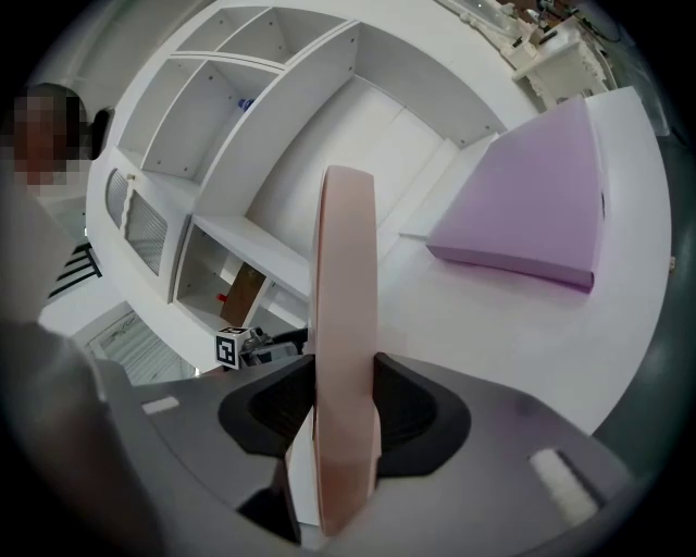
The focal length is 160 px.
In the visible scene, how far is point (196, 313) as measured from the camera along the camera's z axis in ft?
1.232

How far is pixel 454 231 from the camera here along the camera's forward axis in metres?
0.218

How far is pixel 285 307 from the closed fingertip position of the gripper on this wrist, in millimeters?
614

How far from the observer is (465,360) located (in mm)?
139

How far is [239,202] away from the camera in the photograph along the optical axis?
444 millimetres

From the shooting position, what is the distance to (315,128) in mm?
456

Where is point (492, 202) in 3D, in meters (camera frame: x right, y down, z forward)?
(0.195, -0.099, 0.168)

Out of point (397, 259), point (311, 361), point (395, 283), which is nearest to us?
point (311, 361)

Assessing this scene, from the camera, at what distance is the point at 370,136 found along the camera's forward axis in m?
0.471

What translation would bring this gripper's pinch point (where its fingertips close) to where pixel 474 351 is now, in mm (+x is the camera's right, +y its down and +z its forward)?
(139, 26, 30)

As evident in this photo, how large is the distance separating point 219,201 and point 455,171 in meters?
0.684

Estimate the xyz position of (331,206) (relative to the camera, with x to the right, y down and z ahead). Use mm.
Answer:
(-10, -44, 97)

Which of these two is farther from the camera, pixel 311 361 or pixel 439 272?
pixel 439 272

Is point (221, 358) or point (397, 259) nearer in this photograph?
point (221, 358)

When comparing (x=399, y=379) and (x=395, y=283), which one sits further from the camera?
(x=395, y=283)

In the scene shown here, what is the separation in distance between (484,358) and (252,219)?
2.348ft

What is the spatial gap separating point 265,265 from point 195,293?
0.336 metres

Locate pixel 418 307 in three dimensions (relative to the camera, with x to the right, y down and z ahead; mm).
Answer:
(119, 53, 263)

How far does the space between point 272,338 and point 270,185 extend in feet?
1.689

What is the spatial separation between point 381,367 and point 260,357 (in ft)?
0.892

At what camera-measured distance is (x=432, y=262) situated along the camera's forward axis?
0.299 meters

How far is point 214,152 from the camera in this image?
1.195ft

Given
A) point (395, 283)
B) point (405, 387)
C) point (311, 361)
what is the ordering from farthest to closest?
1. point (395, 283)
2. point (311, 361)
3. point (405, 387)

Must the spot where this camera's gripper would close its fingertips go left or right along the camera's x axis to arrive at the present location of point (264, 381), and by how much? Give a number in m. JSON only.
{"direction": "left", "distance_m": 0.028}

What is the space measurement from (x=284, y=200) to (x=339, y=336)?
58.6cm

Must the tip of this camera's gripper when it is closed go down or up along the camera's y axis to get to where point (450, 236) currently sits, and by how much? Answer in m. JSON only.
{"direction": "up", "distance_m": 0.113}

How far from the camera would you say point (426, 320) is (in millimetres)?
227
